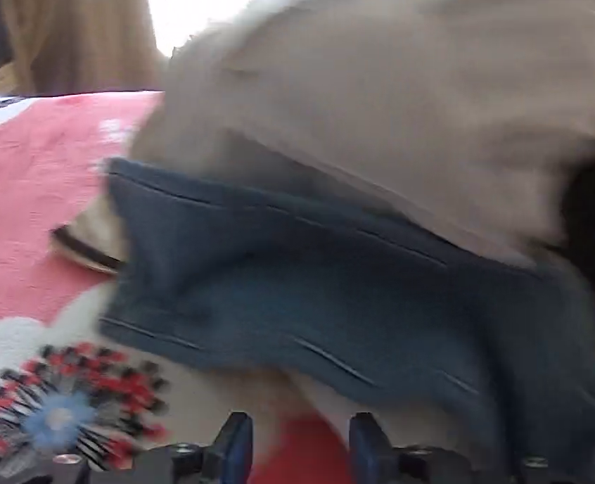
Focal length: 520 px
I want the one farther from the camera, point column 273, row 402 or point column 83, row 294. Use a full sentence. From the camera's viewpoint, the farther of point column 273, row 402 and point column 83, row 294 is point column 83, row 294.
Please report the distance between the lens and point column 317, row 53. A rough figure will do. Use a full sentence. The camera is separated from point column 317, row 53 by 210 millimetres.
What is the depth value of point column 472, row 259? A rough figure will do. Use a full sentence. Looking through the camera, point column 472, row 259 is about 206 millimetres away.
